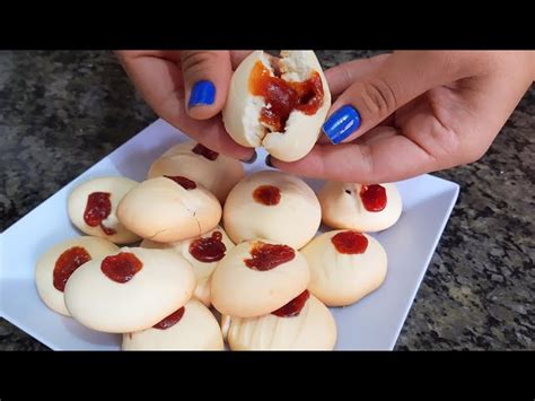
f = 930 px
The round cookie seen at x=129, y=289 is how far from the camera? 15.5 in, roughly.
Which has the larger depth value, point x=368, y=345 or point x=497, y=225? I think point x=497, y=225.
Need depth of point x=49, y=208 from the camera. It's roughly 18.1 in from the lens.
